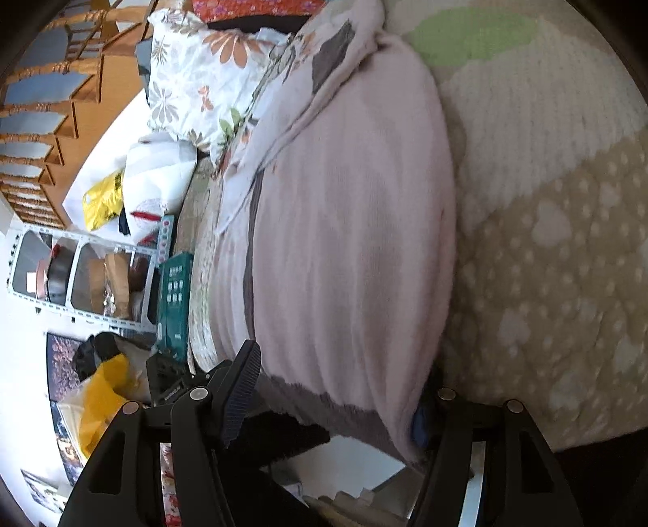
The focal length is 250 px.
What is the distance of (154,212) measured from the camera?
0.797 meters

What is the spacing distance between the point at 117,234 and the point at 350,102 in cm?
122.0

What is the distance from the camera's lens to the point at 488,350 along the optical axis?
2.88 inches

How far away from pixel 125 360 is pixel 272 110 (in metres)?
0.969

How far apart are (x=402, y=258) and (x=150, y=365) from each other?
0.377 metres

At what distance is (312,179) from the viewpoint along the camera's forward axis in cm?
17.0

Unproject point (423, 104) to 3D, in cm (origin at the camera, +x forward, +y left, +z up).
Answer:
(9.2, -5.1, 8.6)

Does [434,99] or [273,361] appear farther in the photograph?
[273,361]

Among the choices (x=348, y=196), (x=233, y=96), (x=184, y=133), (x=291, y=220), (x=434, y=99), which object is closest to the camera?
(x=434, y=99)

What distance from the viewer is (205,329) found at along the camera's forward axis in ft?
1.522

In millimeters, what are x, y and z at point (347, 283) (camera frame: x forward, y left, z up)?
(126, -14, -2)

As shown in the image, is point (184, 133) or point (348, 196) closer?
point (348, 196)

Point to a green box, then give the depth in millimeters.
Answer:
(173, 292), 684 millimeters

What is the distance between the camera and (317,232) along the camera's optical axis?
0.500 feet

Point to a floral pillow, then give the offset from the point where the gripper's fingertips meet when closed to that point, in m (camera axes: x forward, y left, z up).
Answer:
(195, 84), offset (0.287, 0.312, 0.519)

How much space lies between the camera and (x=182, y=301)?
2.157 feet

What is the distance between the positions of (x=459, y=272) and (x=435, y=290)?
0.041 ft

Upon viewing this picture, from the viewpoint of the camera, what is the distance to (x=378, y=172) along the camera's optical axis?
115 millimetres

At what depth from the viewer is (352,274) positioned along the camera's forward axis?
123mm
